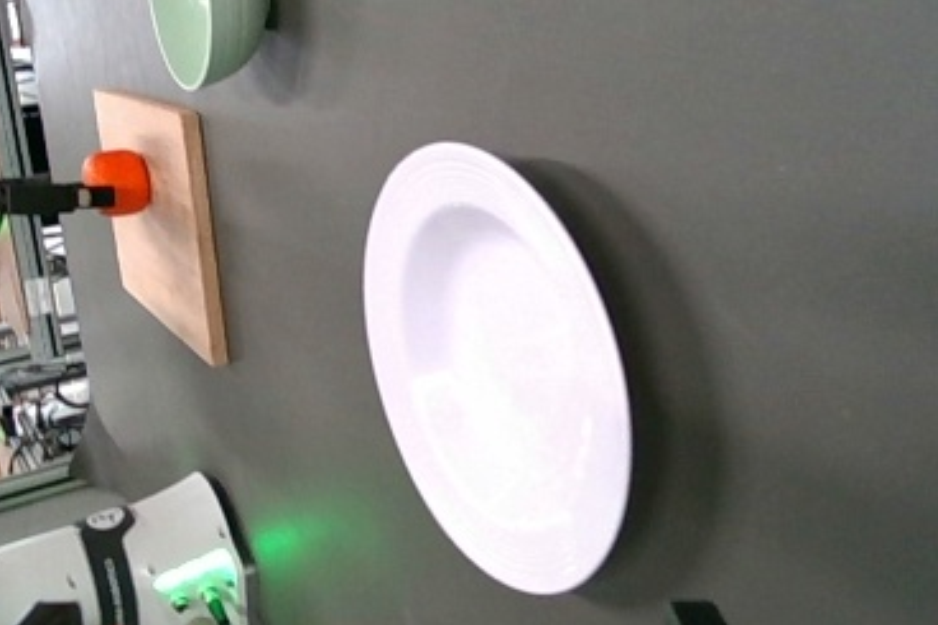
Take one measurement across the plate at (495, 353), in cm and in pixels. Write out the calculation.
Actual size: about 21.2 cm
Edges: (425, 149), (570, 588)
Size in pixels = sqrt((570 - 425)^2 + (588 - 149)^2) = 462 px
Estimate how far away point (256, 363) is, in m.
0.861
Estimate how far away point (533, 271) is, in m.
0.461
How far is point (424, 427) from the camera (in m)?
0.550
